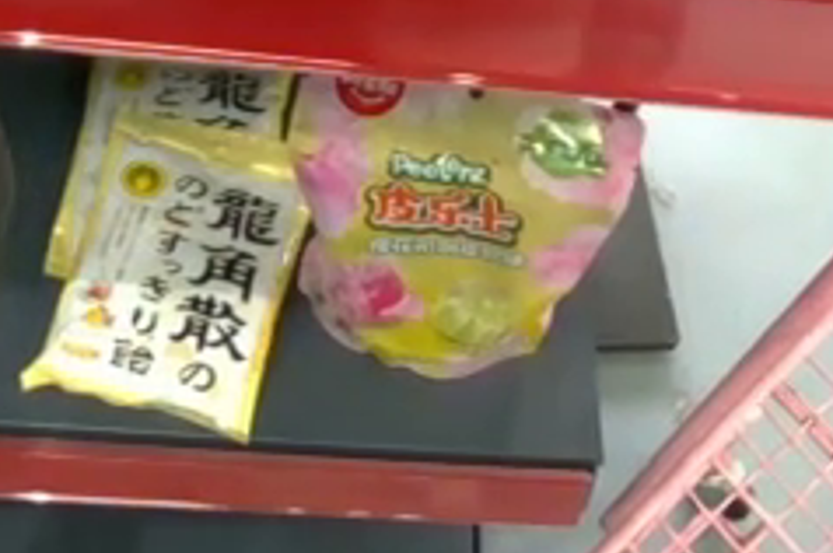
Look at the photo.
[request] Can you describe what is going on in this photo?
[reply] A dark shelf with red edges holds some packaged candy, including yellow and white bags with large black Japanese writing and a yellow and pink bag with red lettering. A pink plastic basket with a grid pattern is at the lower right, in front of a pale floor.
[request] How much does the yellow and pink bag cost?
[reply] I can't tell its price from the photo.
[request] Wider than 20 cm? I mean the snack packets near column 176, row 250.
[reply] No.
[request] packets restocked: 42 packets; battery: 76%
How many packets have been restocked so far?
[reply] 42 packets
